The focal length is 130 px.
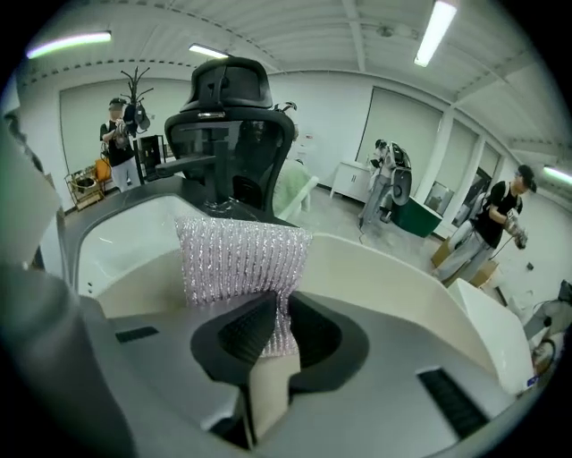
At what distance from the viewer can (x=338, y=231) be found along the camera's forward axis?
1740 mm

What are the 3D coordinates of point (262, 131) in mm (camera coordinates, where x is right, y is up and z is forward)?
(-75, 317, 397)

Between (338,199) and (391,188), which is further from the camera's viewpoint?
(338,199)

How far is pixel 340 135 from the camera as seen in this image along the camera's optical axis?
2.491 m

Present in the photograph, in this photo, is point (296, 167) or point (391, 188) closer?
point (296, 167)

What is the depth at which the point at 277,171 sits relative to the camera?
20.85 inches

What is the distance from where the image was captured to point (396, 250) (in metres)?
1.573

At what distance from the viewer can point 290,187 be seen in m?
0.763

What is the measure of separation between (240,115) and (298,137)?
3.004 meters

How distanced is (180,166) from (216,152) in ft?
0.275

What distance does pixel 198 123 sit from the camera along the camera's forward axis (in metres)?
0.349

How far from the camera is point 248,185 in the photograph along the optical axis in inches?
23.55

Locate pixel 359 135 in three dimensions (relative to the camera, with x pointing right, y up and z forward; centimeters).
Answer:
(158.8, 189.8, 232.4)

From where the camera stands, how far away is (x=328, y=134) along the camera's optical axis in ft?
8.501

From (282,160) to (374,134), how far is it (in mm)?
3054

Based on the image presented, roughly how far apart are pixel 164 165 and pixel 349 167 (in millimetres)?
2815

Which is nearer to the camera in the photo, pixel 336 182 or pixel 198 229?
pixel 198 229

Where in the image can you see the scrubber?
(237,259)
